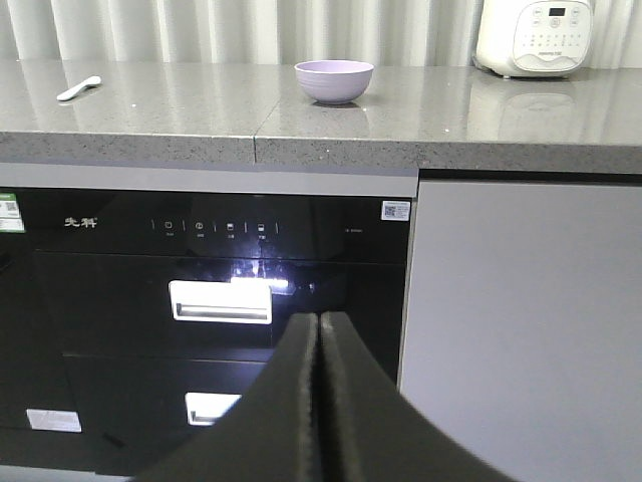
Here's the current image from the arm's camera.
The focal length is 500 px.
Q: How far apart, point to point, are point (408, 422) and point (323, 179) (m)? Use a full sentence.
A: As the crow flies, point (408, 422) to point (323, 179) is 0.646 m.
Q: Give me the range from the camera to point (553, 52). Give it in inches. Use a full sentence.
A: The distance between the lens and point (553, 52) is 39.6 in.
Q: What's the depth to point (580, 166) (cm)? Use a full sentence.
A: The camera is separated from point (580, 166) by 66.7 cm.
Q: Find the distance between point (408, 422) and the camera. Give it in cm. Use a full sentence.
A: The distance from the camera to point (408, 422) is 7.1 cm.
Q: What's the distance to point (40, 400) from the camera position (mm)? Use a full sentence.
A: The camera is separated from point (40, 400) by 976 mm.
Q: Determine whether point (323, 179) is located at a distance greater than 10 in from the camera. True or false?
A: true
